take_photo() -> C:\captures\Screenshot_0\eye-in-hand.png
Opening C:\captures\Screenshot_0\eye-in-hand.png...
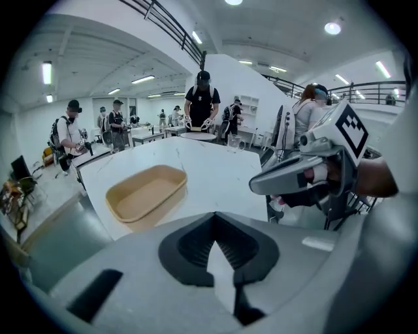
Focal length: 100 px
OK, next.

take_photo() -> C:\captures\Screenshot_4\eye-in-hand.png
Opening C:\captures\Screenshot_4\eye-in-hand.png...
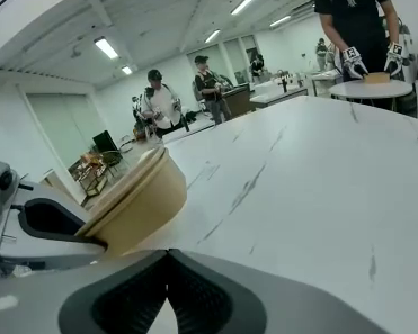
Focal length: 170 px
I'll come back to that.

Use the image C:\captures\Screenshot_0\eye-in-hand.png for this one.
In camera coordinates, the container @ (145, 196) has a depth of 21.6 cm.
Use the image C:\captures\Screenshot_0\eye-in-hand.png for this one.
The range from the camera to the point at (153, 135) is 199.1 cm.
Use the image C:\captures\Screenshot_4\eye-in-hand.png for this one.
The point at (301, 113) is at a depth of 50.3 cm.
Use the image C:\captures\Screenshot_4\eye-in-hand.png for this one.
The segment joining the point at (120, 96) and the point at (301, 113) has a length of 521.8 cm.
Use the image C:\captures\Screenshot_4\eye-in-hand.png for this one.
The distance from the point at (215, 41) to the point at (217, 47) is 26.6 cm.
